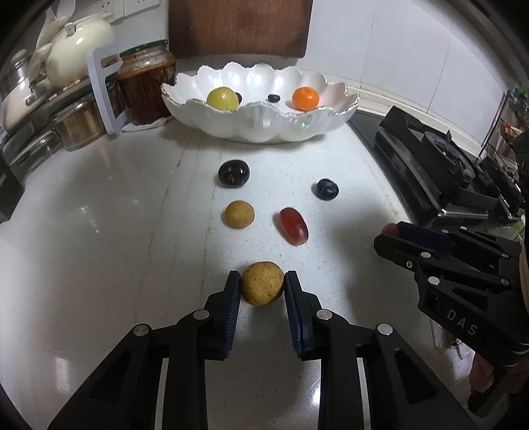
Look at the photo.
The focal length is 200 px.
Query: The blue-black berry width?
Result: 0.9 inches.
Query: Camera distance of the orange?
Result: 10.7 inches.
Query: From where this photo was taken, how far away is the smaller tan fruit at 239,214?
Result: 5.9 inches.
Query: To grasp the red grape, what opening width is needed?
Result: 0.7 inches.
